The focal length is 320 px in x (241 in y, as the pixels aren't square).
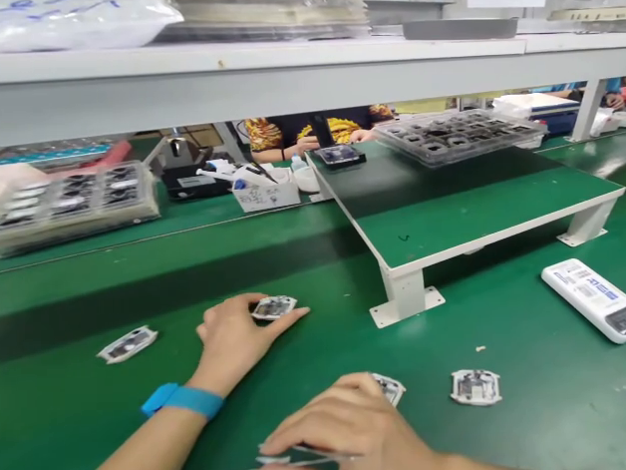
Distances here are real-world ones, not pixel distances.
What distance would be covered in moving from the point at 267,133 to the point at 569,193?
1004 mm

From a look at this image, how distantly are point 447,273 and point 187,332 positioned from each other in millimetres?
365

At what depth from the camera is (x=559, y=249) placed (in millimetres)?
459

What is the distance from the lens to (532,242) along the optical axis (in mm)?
463

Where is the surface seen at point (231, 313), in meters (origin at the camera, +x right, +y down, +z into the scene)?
(-0.087, 0.123, 0.481)

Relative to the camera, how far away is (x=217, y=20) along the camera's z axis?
1.077 feet

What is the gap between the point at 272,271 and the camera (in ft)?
2.011

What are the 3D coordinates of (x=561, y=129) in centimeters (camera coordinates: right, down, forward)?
(80.5, -46.2, 81.8)

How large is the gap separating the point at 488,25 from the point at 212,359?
539 millimetres

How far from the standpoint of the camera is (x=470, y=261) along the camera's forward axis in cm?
46.5

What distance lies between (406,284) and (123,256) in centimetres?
58.1

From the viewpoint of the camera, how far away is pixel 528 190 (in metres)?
0.399

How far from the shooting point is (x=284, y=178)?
0.722m

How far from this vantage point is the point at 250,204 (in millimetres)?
781

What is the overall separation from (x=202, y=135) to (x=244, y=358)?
314.9 cm

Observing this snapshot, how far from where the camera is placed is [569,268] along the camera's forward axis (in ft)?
1.254

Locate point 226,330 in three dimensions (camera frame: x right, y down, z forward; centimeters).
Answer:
(-8.7, 14.0, 45.8)

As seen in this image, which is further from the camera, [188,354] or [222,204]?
[222,204]

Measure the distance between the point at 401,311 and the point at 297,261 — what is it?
24.9cm
